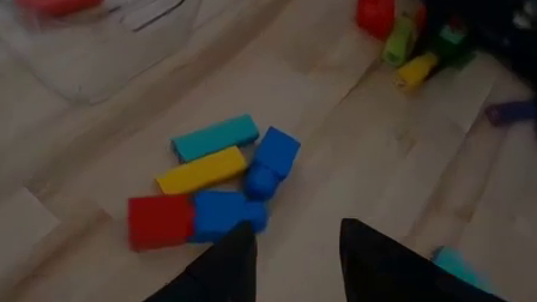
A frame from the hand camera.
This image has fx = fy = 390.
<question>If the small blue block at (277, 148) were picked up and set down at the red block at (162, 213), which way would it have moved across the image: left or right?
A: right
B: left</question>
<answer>B</answer>
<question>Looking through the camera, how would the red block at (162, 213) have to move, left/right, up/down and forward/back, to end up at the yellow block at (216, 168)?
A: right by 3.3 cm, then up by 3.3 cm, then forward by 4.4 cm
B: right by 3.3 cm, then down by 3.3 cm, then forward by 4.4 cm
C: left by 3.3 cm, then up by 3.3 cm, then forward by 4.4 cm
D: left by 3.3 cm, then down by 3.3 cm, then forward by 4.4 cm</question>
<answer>A</answer>
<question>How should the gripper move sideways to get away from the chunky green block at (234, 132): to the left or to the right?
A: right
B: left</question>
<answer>A</answer>
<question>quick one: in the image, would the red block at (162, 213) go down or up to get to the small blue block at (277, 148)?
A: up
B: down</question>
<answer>A</answer>
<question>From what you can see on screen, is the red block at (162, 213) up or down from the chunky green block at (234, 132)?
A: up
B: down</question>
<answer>B</answer>
